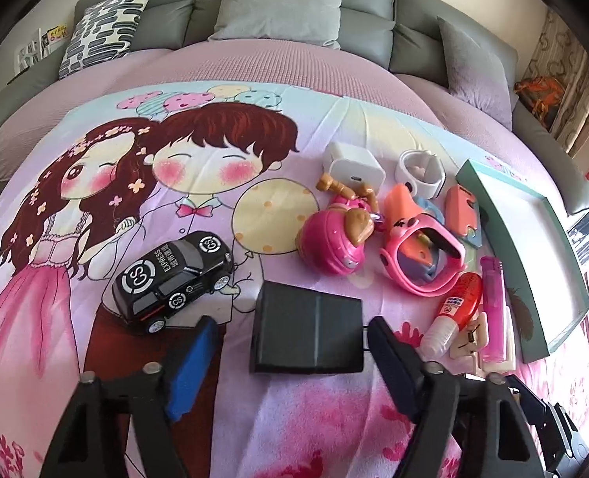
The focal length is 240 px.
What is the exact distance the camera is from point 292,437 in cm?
8.9

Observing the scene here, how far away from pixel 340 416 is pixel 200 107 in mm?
303

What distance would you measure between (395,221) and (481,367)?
0.393ft

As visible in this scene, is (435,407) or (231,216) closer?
(435,407)

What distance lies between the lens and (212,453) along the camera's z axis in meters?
0.076

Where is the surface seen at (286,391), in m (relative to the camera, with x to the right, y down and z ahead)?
(-0.004, 0.076, 0.103)

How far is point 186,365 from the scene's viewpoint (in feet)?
0.238

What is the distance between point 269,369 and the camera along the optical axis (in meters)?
0.087

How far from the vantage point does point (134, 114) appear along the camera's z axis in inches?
8.38

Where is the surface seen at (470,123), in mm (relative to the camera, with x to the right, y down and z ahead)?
(458, -312, 454)

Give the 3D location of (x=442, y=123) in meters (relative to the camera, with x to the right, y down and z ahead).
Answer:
(0.365, -0.295, 0.467)

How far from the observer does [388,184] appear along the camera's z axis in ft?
0.675

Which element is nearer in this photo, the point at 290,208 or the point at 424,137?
the point at 290,208

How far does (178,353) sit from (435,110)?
72.2 cm

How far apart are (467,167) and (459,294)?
17.1 cm

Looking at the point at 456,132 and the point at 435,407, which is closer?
the point at 435,407

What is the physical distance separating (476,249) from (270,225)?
0.179 m

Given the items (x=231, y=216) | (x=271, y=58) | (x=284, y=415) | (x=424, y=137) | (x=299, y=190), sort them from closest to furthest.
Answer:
1. (x=284, y=415)
2. (x=231, y=216)
3. (x=299, y=190)
4. (x=424, y=137)
5. (x=271, y=58)

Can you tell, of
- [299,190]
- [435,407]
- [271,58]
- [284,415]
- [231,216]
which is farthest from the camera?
[271,58]

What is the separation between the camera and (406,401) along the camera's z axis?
0.212 feet

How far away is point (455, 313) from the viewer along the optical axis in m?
0.124

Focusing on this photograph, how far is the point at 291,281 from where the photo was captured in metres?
0.139

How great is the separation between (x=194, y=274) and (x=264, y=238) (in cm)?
5.6
